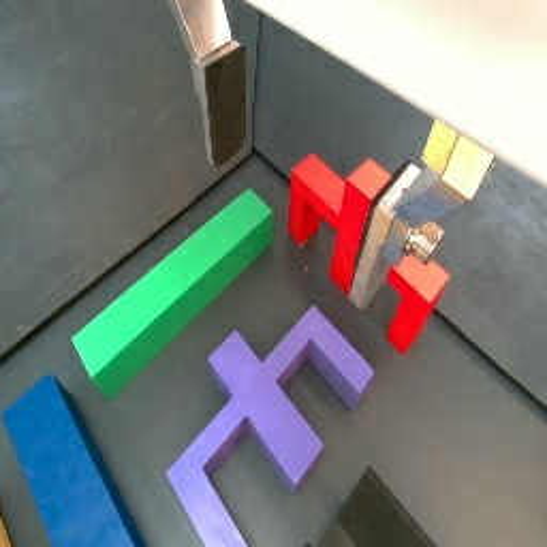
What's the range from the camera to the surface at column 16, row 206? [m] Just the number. 0.301
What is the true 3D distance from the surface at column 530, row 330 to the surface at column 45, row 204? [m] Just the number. 0.436
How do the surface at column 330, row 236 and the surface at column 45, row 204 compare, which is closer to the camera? surface at column 45, row 204
